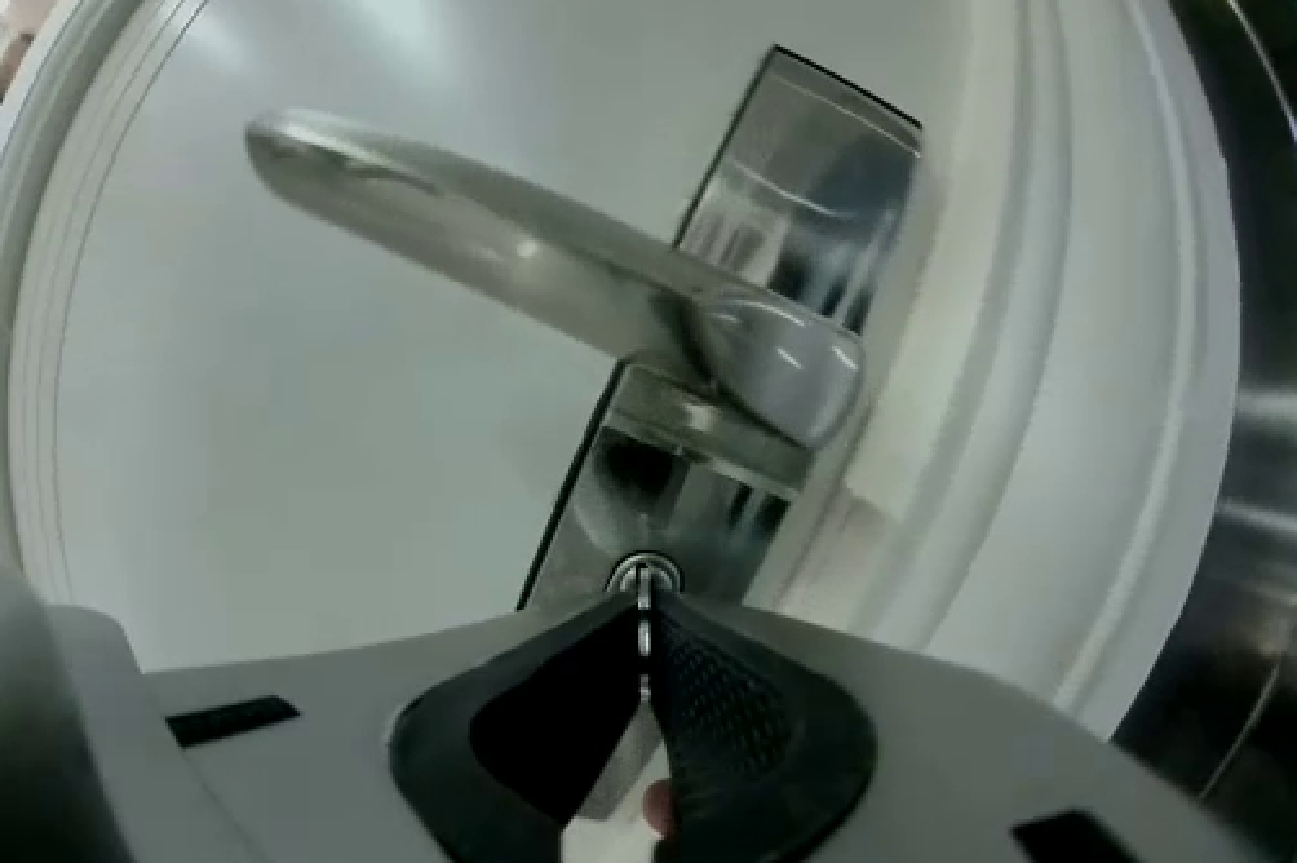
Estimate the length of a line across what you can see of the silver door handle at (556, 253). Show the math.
Actual size ~ 2.0 cm
Opposite edges: (528, 314), (580, 204)
Apparent size = sqrt((580 - 528)**2 + (314 - 204)**2) = 122 px
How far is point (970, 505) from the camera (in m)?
0.092
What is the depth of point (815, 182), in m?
0.116
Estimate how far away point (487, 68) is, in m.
0.119
